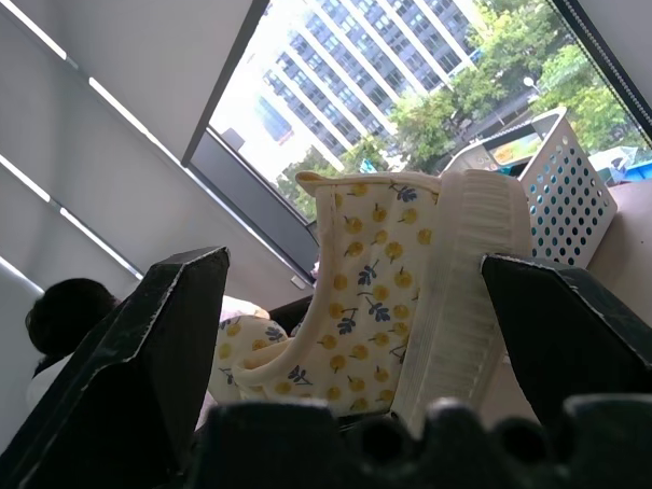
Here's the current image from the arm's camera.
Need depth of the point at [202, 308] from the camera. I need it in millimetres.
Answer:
83 millimetres.
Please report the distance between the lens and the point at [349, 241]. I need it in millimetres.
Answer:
139 millimetres.
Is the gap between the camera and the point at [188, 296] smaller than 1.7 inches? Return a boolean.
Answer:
False
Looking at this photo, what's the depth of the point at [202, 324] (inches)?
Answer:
3.3 inches.
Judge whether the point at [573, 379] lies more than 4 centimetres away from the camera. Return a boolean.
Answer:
True
